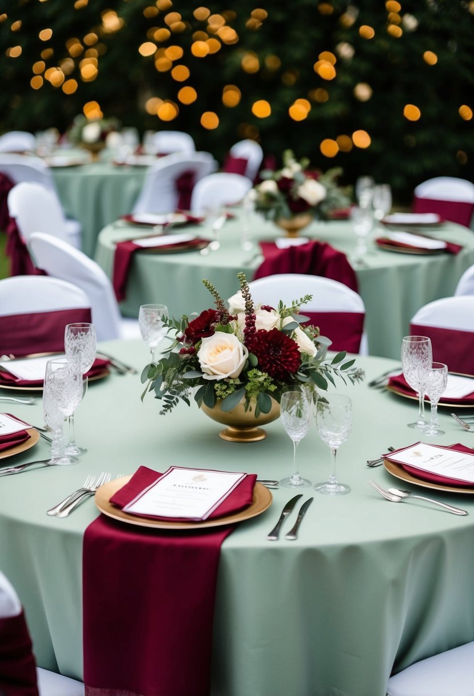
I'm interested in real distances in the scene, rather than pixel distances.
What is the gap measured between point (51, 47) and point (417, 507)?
10.4 metres

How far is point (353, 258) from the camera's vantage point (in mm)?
3932

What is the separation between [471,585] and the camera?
1.63m

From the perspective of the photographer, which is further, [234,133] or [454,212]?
[234,133]

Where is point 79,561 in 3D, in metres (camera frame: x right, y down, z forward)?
(-0.28, 0.39, 1.53)

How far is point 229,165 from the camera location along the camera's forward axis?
7.88 metres

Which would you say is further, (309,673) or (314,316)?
(314,316)

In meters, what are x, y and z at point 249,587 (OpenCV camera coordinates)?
(0.02, 0.41, 1.45)

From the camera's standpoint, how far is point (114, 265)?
411 cm

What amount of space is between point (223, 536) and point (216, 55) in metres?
9.69

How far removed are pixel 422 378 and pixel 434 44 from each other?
8190mm

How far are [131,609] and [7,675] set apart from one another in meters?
0.30

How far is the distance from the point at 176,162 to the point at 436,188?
2.07 meters

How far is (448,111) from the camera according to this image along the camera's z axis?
31.6ft

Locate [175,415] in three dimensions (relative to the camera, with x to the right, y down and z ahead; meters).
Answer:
(-0.16, 0.17, 2.15)

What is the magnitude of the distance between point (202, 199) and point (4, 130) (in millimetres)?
6808

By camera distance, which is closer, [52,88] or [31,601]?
[31,601]

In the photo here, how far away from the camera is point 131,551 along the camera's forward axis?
1470 millimetres

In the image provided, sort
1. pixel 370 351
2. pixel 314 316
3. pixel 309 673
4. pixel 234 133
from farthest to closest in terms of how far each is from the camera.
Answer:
pixel 234 133 → pixel 370 351 → pixel 314 316 → pixel 309 673

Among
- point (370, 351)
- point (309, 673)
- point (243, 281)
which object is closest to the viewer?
point (309, 673)

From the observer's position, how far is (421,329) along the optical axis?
256 centimetres

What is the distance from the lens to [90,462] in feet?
6.00

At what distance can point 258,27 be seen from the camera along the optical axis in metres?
9.66
